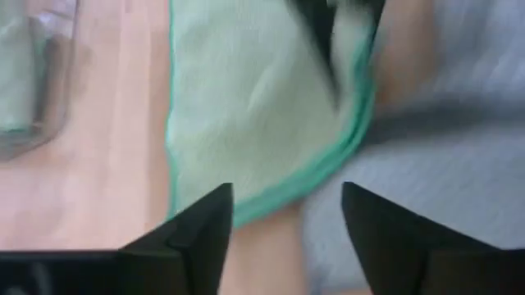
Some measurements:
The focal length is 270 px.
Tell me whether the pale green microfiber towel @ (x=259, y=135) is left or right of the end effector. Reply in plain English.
With respect to the fingers, the pale green microfiber towel @ (x=259, y=135) is located on the left.
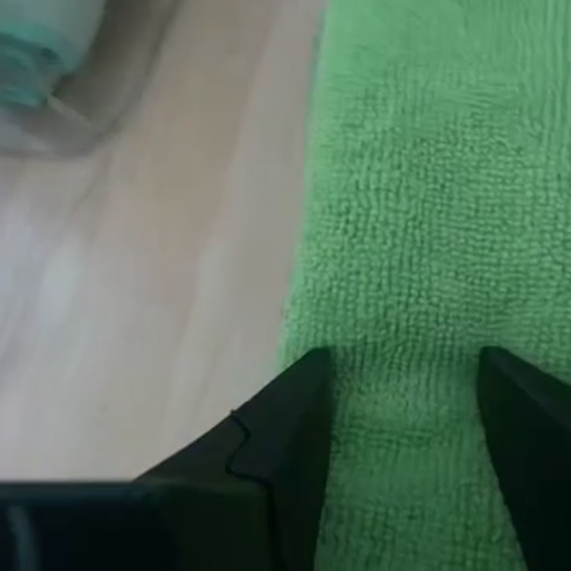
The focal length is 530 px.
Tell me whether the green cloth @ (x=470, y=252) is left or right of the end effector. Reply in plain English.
With respect to the fingers, the green cloth @ (x=470, y=252) is located on the right.
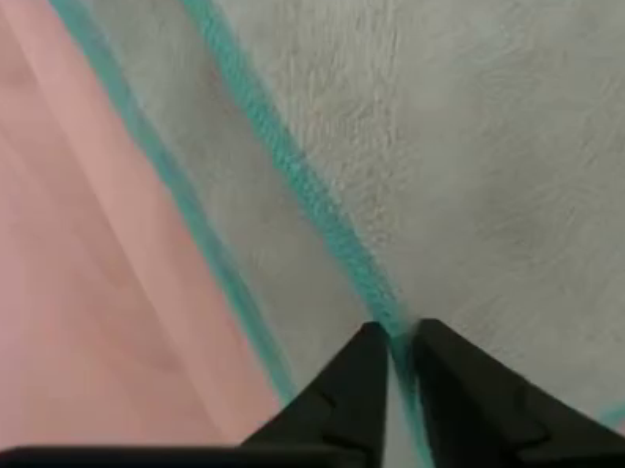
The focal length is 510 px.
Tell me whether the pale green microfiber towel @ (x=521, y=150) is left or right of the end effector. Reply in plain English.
With respect to the fingers, the pale green microfiber towel @ (x=521, y=150) is located on the right.
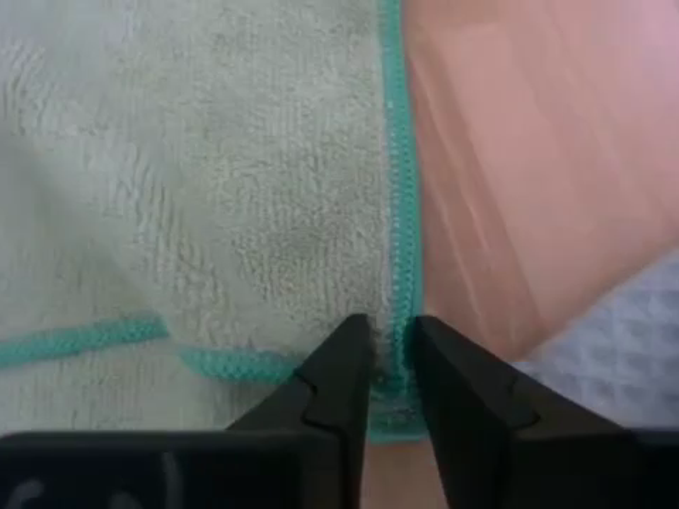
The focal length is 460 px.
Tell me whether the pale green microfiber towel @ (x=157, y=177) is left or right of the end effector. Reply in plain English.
With respect to the fingers, the pale green microfiber towel @ (x=157, y=177) is located on the left.
